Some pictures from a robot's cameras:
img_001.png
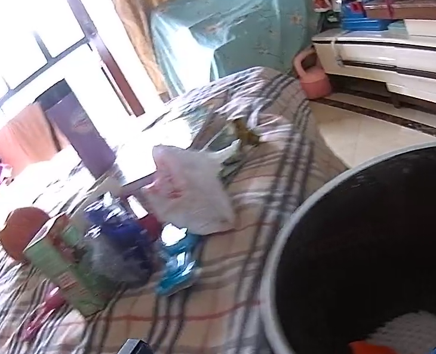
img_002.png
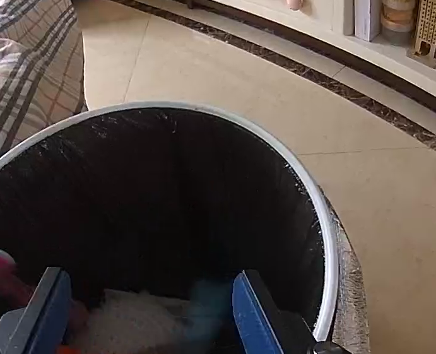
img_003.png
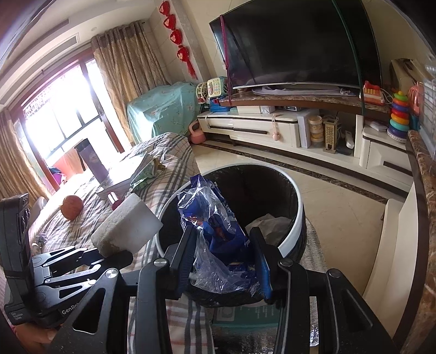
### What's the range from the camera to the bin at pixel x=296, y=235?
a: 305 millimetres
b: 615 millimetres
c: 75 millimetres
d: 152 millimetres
d

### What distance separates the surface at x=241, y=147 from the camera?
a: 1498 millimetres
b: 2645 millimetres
a

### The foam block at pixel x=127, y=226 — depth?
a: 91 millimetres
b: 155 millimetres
b

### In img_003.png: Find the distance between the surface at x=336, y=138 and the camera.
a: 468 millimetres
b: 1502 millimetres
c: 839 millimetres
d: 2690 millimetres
c

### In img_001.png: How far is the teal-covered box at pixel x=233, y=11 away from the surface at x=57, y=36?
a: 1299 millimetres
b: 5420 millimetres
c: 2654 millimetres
c

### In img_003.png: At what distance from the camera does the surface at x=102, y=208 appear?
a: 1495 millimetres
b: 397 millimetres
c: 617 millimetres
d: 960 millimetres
b

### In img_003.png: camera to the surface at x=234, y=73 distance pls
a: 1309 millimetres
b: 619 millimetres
a

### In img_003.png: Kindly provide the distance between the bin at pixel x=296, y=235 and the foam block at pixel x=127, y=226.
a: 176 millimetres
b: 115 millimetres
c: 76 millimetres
a

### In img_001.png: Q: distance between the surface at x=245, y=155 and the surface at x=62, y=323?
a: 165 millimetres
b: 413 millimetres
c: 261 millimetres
c

